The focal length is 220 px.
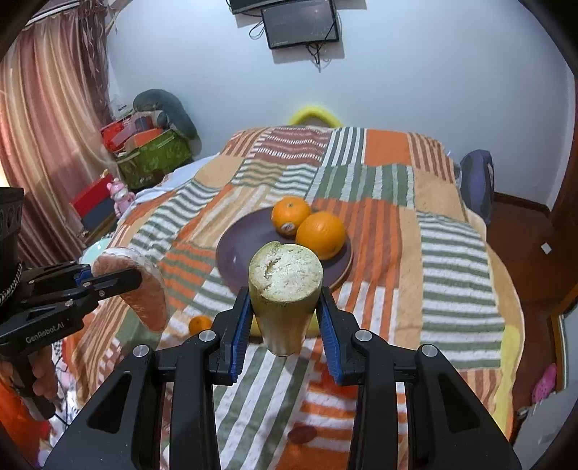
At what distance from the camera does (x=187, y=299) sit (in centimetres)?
28.6

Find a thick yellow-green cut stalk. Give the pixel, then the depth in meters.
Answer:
(285, 285), 0.089 meters

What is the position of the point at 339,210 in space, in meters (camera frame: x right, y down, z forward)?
(0.100, -0.050, 0.382)

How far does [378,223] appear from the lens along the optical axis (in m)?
0.340

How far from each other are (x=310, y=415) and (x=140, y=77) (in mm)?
2182

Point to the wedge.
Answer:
(148, 293)

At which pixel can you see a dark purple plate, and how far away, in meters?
(242, 248), 0.335 meters

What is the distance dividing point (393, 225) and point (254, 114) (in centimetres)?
130.0

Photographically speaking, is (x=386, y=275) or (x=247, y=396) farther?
(x=386, y=275)

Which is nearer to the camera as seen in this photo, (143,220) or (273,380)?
(273,380)

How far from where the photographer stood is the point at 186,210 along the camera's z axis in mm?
442

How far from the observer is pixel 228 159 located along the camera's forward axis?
55.8 cm

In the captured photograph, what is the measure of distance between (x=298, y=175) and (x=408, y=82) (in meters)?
1.055

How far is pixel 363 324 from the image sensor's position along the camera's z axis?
234 mm

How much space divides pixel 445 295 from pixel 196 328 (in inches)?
12.17

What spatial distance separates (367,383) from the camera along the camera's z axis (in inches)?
2.05

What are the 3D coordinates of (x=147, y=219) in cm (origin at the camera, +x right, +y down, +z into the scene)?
(-29.0, -4.4, 41.6)

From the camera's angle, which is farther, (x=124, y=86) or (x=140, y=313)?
(x=124, y=86)

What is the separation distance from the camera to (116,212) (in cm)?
84.3

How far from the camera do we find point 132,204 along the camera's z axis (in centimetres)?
66.0
